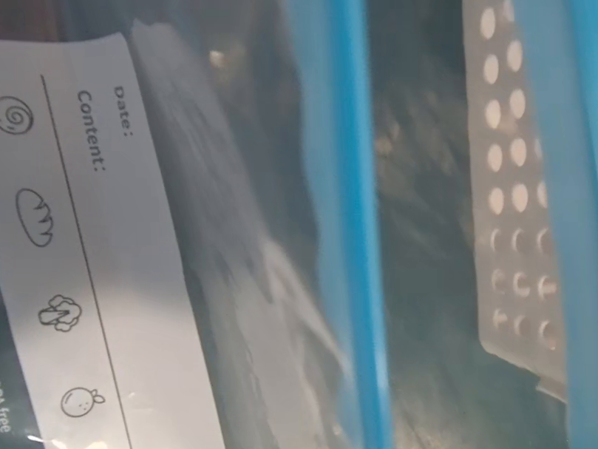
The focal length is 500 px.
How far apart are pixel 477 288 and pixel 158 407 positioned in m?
0.13

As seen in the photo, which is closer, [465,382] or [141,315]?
[141,315]

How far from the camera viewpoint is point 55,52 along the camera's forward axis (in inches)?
6.63

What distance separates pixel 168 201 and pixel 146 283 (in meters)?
0.03

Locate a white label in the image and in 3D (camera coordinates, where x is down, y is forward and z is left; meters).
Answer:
(109, 281), at (0.018, 0.170, 0.057)

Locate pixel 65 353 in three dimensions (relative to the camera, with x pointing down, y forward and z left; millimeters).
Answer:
(38, 166, 69)

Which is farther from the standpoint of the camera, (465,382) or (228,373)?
(465,382)

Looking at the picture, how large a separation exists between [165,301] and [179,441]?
0.04m

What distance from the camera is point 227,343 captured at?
17.6cm

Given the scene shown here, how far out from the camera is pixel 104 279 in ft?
0.56

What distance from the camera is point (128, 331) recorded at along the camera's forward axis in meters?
0.17

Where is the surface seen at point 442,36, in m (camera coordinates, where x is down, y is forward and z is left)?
(-0.066, 0.192, -0.055)

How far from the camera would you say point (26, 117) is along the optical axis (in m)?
0.17

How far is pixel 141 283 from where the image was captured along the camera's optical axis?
17.2cm

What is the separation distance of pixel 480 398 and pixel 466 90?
0.12 m

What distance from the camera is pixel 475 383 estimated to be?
199 mm

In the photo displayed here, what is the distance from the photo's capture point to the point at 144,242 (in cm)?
17.3
